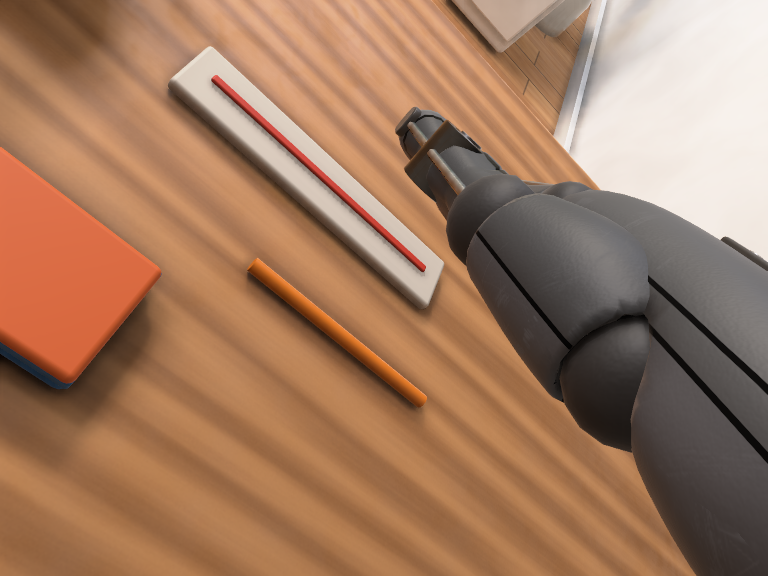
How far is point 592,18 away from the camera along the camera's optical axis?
314.5cm

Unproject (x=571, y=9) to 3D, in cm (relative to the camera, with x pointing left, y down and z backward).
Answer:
(-83.9, -124.6, -270.1)

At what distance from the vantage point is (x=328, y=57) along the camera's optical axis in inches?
23.39

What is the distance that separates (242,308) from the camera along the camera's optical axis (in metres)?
0.435

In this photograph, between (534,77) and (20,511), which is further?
(534,77)

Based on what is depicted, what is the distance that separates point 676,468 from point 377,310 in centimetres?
45.3

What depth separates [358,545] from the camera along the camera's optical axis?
42.6 cm

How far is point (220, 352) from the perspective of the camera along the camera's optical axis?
16.22 inches

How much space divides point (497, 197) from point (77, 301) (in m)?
0.304

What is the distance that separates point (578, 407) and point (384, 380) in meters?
0.414

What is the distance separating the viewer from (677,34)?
2323mm

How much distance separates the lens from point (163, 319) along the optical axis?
1.296 feet

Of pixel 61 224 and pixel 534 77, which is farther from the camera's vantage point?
pixel 534 77

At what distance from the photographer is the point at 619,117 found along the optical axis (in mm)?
2229

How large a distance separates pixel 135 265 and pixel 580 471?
471 mm

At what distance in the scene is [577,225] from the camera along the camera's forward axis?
0.090 metres

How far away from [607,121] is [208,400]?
223.3 cm

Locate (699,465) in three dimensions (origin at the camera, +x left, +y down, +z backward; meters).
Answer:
(-0.032, 0.018, -0.062)

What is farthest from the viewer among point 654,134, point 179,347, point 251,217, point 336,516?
point 654,134

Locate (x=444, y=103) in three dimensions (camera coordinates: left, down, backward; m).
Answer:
(-0.070, -0.212, -0.695)

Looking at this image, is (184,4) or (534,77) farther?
(534,77)

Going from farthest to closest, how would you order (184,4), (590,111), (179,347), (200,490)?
(590,111) > (184,4) > (179,347) > (200,490)

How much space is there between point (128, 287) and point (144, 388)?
64 millimetres
